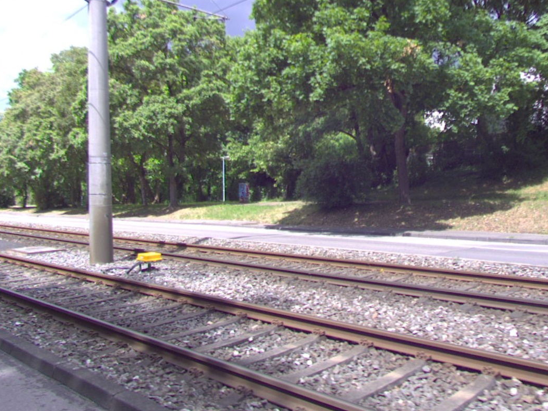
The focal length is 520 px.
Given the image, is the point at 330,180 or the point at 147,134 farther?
the point at 147,134

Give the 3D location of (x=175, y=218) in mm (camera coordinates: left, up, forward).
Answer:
(5511, -679, 30667)

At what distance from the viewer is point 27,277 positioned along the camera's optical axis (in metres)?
11.0

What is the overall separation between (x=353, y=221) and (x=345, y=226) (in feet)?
1.37

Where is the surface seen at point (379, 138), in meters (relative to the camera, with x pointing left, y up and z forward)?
(-6.44, 3.93, 31.14)

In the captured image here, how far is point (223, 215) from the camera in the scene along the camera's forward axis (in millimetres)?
28655

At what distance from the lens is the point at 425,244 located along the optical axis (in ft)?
46.5

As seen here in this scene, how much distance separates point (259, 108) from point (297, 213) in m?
7.68

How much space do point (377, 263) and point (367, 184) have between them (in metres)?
11.9

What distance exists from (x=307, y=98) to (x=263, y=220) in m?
10.3

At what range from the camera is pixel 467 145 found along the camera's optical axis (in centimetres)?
3116

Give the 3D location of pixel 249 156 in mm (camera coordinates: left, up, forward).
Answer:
(2156, 4358, 48027)

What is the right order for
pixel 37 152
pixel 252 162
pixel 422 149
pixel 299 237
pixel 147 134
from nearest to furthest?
pixel 299 237, pixel 147 134, pixel 422 149, pixel 37 152, pixel 252 162

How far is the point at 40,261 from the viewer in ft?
43.6

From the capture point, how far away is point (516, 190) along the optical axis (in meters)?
22.9

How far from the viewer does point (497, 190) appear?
23786mm

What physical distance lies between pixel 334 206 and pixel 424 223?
5003 mm

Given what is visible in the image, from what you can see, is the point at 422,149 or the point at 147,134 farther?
the point at 422,149

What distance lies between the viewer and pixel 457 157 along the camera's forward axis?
3105 cm

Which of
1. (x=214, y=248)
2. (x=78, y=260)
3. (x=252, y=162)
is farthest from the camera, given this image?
(x=252, y=162)

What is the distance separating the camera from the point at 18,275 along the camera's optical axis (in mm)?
11321

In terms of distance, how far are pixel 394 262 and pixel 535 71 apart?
11.2 meters

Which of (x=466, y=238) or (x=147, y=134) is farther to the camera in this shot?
(x=147, y=134)
